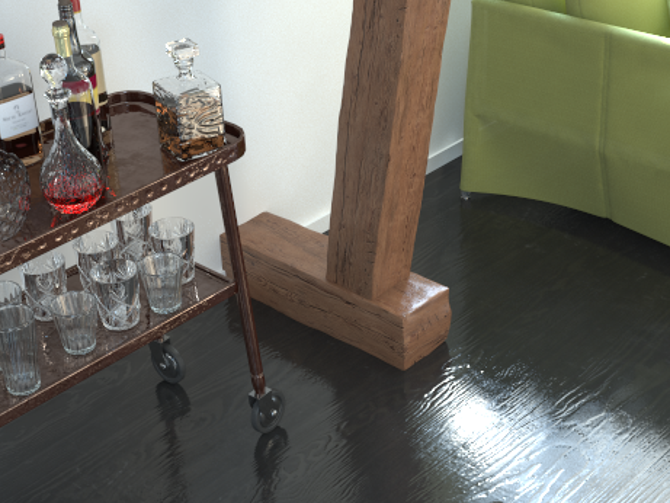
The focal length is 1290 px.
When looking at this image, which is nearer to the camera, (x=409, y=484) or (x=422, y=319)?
(x=409, y=484)

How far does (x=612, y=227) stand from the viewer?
3.61 metres

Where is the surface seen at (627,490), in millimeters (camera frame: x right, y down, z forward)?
(602, 493, 2658)

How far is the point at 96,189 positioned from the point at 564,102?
1.59 metres

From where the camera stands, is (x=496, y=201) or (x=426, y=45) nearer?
(x=426, y=45)

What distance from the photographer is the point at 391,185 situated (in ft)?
9.46

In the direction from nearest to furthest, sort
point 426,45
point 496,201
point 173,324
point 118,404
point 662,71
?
1. point 173,324
2. point 426,45
3. point 118,404
4. point 662,71
5. point 496,201

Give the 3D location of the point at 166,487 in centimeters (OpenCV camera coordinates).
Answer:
(-36, 50, 272)

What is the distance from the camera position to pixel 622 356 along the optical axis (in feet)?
10.1

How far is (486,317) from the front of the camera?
128 inches

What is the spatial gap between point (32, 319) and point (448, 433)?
39.7 inches

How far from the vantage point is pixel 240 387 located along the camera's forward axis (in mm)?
3022

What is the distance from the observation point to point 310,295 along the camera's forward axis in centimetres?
318

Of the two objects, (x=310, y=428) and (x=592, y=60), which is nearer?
(x=310, y=428)

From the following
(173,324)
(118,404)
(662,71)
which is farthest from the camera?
(662,71)

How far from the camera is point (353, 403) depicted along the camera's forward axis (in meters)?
2.95

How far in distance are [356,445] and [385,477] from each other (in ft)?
0.41

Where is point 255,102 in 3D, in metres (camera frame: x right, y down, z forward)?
(-0.20, -0.38, 3.29)

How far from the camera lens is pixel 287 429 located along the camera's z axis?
113 inches

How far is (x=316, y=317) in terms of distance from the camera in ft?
10.5

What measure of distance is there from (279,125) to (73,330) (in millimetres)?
1146

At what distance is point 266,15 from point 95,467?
1.20 m

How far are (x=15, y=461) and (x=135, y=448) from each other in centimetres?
27
